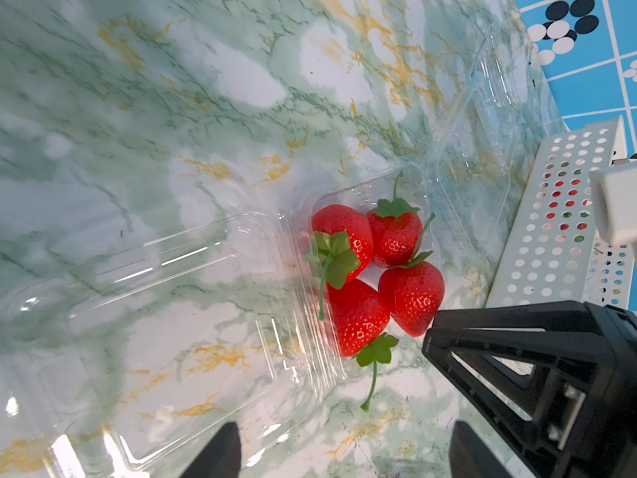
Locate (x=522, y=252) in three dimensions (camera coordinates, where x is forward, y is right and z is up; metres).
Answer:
(0.351, 0.215, -0.013)

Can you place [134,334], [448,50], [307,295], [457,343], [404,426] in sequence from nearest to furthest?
[134,334], [457,343], [307,295], [404,426], [448,50]

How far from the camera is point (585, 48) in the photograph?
0.438 m

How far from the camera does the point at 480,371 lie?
6.90 inches

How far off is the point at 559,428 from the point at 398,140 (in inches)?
7.33

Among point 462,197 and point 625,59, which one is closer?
point 462,197

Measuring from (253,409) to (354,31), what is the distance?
0.715 ft

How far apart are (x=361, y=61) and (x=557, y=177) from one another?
0.968ft

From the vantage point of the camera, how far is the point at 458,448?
0.085m

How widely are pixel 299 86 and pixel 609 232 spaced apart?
0.529 feet

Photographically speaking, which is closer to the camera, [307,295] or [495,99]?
[307,295]

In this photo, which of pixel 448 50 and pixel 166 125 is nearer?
pixel 166 125

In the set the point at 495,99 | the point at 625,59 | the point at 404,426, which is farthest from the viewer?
the point at 625,59

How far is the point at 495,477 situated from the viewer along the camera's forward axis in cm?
7.0

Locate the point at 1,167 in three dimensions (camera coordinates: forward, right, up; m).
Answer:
(0.122, -0.105, 0.022)

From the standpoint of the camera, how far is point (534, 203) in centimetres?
38.2

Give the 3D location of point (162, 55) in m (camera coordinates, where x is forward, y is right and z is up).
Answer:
(0.151, -0.065, 0.072)

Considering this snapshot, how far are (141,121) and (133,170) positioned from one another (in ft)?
0.064

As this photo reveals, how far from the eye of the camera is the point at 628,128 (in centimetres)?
52.0

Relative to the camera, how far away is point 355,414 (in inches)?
8.93

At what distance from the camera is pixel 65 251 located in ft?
0.431

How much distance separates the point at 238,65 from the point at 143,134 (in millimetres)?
57

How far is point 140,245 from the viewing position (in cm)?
14.6
